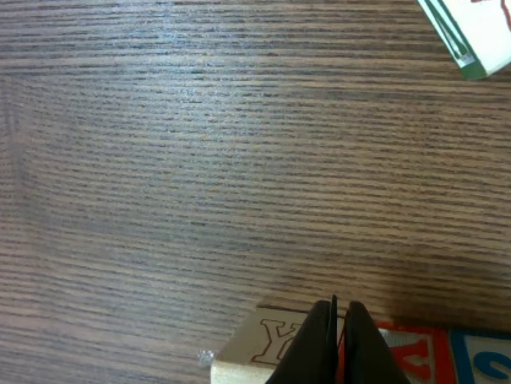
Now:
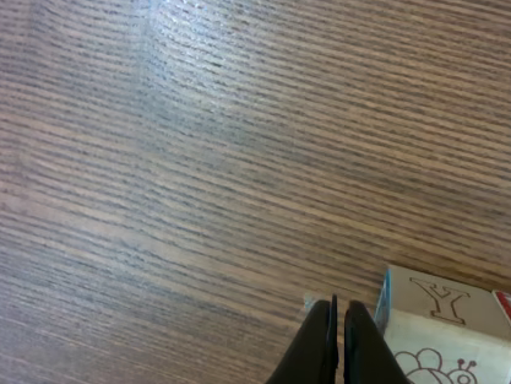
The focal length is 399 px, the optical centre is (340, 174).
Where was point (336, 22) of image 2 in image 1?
[154, 116]
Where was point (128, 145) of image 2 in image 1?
[27, 250]
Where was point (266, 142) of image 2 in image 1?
[130, 228]
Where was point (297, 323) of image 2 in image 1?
[197, 377]
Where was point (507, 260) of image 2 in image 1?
[356, 295]
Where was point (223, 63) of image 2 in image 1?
[78, 168]
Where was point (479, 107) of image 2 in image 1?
[291, 164]
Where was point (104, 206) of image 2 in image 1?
[23, 303]
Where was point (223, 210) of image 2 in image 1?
[113, 290]
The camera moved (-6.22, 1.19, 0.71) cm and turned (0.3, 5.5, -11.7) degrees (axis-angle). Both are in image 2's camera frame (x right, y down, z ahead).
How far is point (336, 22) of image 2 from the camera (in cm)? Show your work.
Match in image 1: (154, 116)
Lens distortion: small
With the camera's turn undone = (154, 116) rotated by (-0.3, -5.5, 11.7) degrees = (122, 73)
Parallax in x = 122 − 336 = -214 px
Pixels from centre = 122 − 340 = -218 px
Depth = (focal length × move right − pixels from centre × move ahead) / parallax = (399 × (-6.22) − (-218) × 0.71) / (-214) = (-2481.78 − (-154.78)) / (-214) = -2327 / (-214) = 10.9 cm
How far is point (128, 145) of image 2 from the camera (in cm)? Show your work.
Match in image 1: (27, 250)
Lens distortion: small
With the camera's turn undone = (27, 250) rotated by (-0.3, -5.5, 11.7) degrees = (-51, 184)
Parallax in x = -51 − 128 = -179 px
Pixels from centre = -51 − 340 = -391 px
Depth = (focal length × move right − pixels from centre × move ahead) / parallax = (399 × (-6.22) − (-391) × 0.71) / (-179) = (-2481.78 − (-277.61)) / (-179) = -2204.17 / (-179) = 12.3 cm
